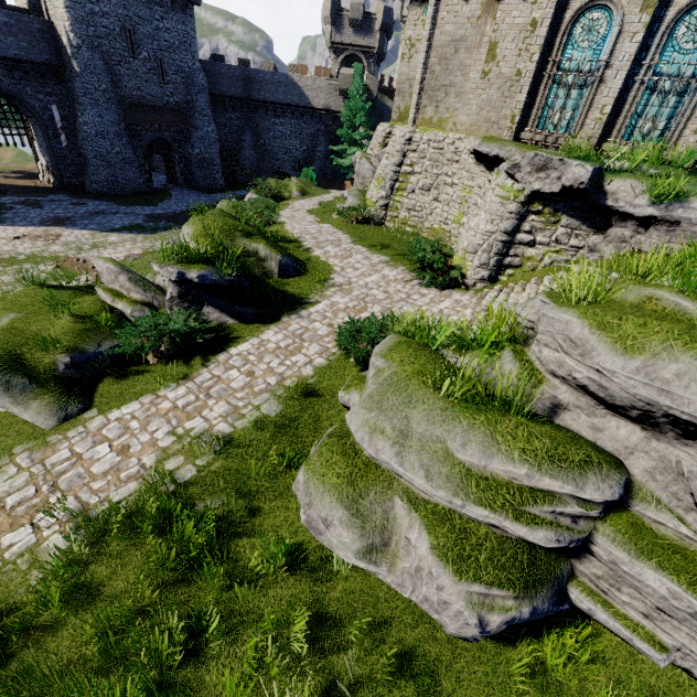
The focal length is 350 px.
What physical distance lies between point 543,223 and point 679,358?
29.3ft

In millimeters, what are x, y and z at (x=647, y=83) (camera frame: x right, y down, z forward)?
(10160, -9001, 12055)

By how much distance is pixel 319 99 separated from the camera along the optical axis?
119 feet

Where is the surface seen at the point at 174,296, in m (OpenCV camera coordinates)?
(-4.47, -1.34, 9.06)

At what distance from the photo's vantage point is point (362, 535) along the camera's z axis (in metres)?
4.25

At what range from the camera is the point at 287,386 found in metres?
7.77

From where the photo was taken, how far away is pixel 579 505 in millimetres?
3894

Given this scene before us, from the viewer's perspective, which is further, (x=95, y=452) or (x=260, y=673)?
(x=95, y=452)

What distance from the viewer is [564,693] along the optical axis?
4288 millimetres

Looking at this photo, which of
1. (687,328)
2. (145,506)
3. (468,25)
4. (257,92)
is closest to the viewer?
(687,328)

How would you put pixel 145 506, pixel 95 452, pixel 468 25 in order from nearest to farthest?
pixel 145 506, pixel 95 452, pixel 468 25

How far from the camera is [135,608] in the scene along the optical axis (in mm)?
4521

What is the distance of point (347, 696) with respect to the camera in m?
4.06

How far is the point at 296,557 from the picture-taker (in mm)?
5283

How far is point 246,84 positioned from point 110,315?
126 feet

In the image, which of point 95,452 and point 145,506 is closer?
point 145,506

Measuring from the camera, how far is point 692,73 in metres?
11.4

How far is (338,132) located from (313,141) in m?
6.70

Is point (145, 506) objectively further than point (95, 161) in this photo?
No

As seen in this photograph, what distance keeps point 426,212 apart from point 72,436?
53.7 ft

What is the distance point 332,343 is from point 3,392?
652 centimetres

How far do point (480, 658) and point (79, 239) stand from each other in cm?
2454

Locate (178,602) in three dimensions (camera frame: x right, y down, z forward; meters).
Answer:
(-2.25, 3.36, 4.64)
